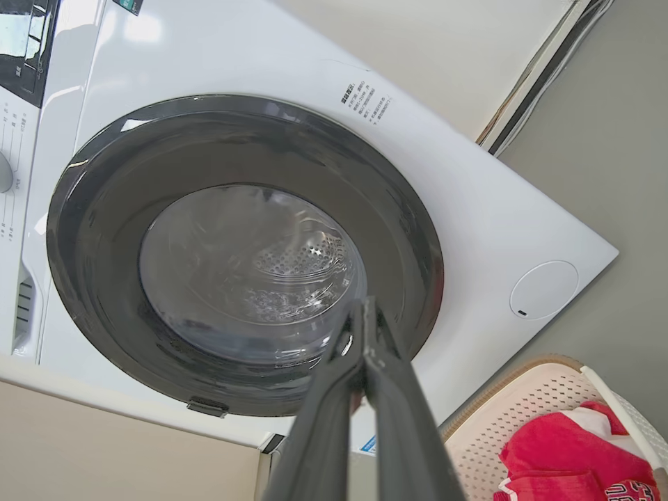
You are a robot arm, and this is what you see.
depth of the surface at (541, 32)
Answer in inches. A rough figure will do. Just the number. 29
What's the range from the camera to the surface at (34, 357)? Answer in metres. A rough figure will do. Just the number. 0.50
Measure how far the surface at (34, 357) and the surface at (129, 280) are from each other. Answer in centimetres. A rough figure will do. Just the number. 23
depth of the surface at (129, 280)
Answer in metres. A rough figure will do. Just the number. 0.43
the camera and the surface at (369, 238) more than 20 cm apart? yes
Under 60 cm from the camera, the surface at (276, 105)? yes
